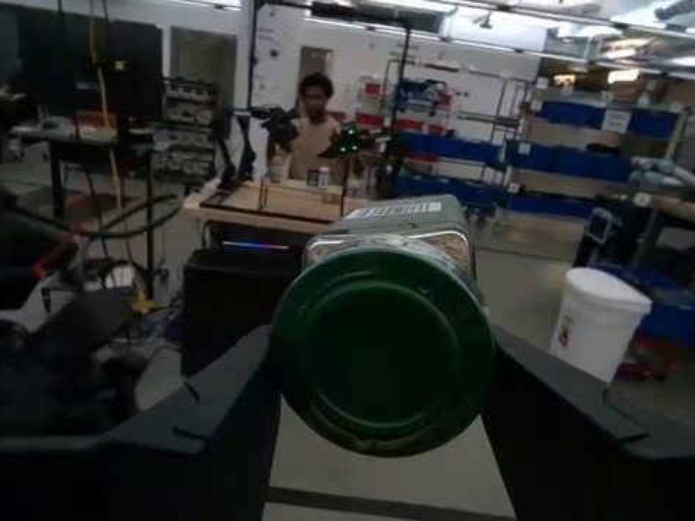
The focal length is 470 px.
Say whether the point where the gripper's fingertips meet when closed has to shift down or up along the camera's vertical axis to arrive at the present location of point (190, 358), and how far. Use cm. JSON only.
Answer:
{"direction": "down", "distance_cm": 42.6}

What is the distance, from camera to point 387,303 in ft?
0.286

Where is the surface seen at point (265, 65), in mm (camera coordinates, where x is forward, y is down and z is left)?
(4772, -1984, 837)

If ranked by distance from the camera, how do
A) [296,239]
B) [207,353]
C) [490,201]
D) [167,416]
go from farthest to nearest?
[490,201]
[296,239]
[207,353]
[167,416]

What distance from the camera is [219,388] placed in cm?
7.2

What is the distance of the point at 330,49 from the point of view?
485.9 cm

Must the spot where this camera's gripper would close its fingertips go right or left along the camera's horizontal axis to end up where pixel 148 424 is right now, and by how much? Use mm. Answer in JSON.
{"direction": "left", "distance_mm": 33}

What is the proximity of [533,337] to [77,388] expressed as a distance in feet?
10.348

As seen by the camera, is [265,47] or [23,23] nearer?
[23,23]

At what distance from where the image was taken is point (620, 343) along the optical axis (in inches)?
95.25

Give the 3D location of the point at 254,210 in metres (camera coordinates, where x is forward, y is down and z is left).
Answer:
(2.249, -0.239, 0.449)

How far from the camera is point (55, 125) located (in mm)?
2333

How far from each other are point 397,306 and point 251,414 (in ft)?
0.105

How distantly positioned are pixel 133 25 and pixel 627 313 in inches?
105.94

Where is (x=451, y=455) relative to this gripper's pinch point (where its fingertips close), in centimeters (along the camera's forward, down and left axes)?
(188.2, 80.3, -42.8)

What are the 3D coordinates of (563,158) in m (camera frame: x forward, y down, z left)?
(5.299, -1.135, -2.401)

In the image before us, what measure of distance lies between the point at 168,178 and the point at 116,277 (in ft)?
2.102

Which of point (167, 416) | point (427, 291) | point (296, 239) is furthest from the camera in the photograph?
point (296, 239)

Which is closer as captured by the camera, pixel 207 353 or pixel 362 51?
pixel 207 353

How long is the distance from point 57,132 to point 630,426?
8.898 feet

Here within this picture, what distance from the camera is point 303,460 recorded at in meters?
1.826

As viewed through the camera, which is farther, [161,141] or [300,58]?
[300,58]

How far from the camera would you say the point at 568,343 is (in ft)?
8.377

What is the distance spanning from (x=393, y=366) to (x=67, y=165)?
9.899ft

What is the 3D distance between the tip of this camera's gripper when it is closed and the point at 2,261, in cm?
30.6

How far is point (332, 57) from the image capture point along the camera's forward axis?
16.015ft

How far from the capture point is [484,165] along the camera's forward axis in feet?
17.365
